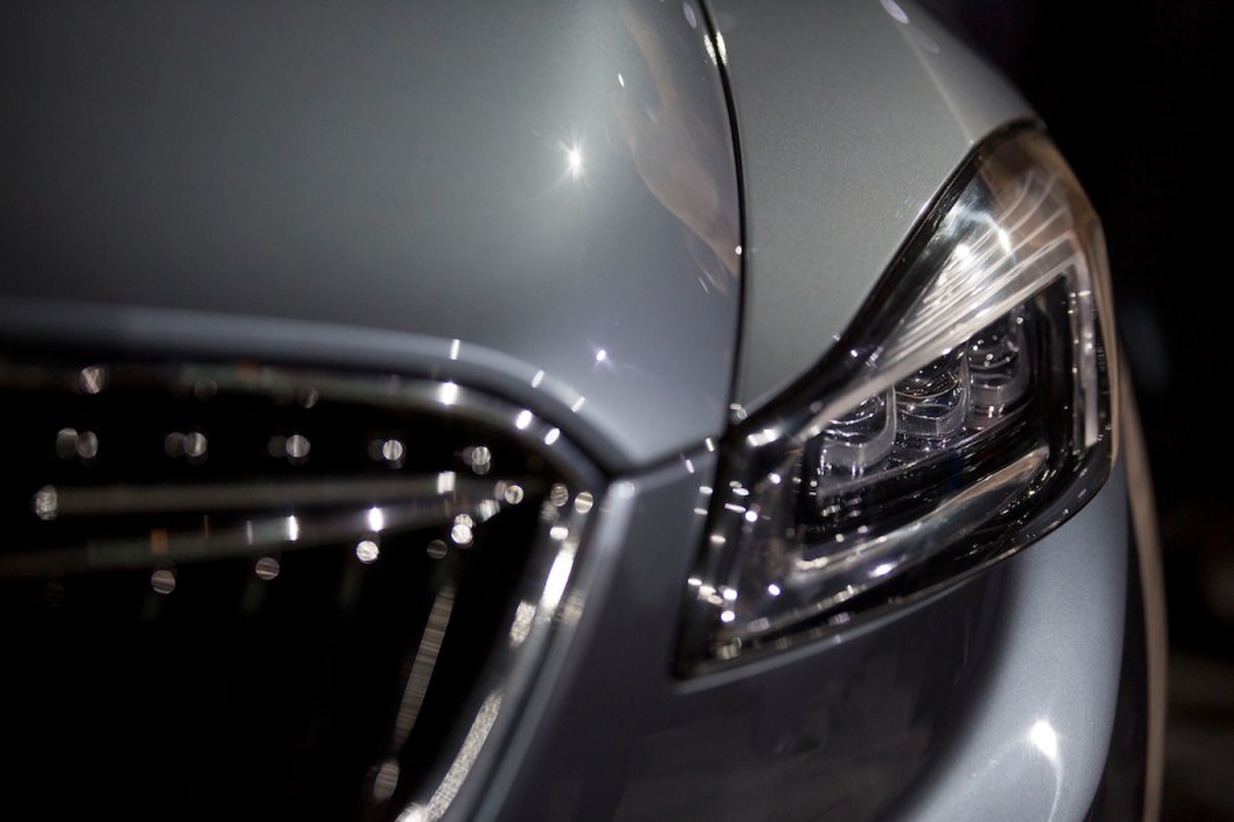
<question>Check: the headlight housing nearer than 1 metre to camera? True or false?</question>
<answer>False.</answer>
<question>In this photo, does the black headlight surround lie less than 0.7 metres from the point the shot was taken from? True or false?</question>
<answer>False.</answer>
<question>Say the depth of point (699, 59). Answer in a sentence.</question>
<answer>The depth is 1.49 metres.</answer>
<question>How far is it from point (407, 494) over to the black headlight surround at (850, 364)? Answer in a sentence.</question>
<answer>I'd say 0.33 metres.</answer>
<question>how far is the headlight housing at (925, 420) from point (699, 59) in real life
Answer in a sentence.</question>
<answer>That's roughly 0.33 metres.</answer>
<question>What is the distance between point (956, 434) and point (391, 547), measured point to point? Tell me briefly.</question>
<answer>About 0.44 metres, straight-line.</answer>
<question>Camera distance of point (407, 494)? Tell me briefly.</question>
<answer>Roughly 1.28 metres from the viewpoint.</answer>
